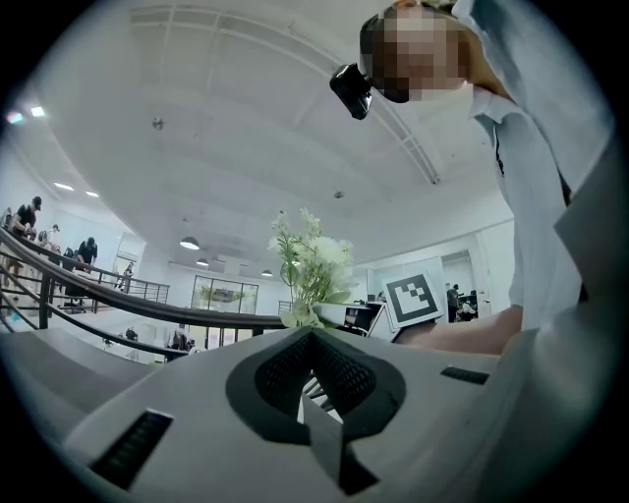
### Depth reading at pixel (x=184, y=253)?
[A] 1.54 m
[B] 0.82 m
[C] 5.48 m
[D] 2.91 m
[C]

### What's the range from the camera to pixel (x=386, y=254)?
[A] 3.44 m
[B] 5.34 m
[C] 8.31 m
[A]

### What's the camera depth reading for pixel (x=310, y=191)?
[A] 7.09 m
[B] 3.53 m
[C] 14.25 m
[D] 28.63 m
[B]

